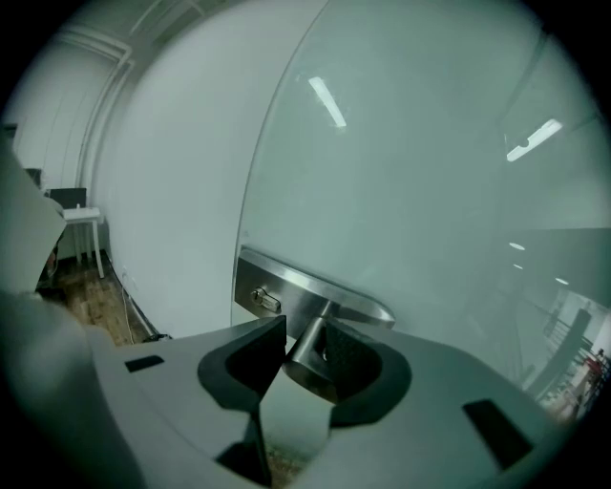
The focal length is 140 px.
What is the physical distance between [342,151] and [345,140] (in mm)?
23

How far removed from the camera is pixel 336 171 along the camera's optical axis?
25.7 cm

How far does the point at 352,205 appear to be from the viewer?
10.16 inches

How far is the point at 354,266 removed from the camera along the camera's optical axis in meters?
0.275

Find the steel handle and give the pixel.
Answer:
[308, 355]

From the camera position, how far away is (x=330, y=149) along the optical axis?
253 millimetres

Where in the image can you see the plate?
(285, 292)

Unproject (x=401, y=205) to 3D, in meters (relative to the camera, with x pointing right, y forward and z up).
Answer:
(0.171, 0.223, 0.070)

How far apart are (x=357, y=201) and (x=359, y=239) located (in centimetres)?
7.2

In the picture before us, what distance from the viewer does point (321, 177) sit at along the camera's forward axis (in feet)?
0.887

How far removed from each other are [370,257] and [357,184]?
13.9 centimetres

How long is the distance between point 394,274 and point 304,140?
33.0cm

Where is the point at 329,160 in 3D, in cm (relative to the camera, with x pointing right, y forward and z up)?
(4.9, 25.8, 16.6)

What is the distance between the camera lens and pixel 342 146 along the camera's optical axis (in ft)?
0.799

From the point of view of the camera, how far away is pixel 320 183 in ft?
0.898

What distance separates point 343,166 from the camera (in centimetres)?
25.1
